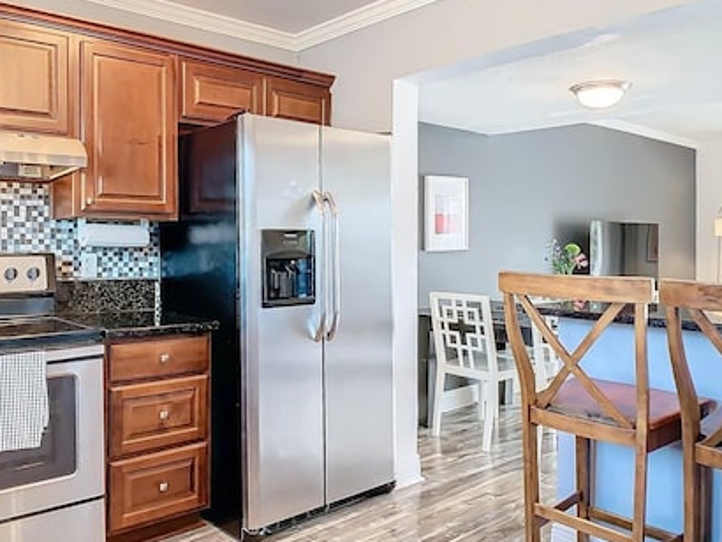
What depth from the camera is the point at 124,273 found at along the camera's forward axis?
329 centimetres

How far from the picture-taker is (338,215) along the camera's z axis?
3075mm

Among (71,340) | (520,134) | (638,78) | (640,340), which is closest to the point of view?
(640,340)

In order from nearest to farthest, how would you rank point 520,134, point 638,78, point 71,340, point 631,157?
point 71,340, point 638,78, point 520,134, point 631,157

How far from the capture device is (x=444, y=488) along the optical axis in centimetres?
352

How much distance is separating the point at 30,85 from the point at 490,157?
4.02m

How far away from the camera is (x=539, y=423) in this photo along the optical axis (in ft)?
7.41

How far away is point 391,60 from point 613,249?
14.1ft

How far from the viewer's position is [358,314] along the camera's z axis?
10.4 ft

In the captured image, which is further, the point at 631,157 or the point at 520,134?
the point at 631,157

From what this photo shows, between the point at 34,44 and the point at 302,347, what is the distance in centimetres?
169

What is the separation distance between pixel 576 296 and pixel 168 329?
1.64 metres

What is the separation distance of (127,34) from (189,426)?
1.75 m

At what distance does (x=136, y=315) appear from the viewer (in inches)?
122

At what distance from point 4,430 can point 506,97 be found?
3.71 m

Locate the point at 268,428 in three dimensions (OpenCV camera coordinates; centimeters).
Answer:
(-40, 68, 286)

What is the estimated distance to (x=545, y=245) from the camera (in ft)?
20.8

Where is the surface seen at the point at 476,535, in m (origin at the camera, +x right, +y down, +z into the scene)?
(0.50, 1.15, 2.94)

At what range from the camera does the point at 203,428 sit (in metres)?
2.94

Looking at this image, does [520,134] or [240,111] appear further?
[520,134]

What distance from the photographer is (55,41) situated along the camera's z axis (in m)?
2.74

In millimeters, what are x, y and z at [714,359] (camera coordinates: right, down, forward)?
(1213, 305, 2336)

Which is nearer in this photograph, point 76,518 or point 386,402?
point 76,518
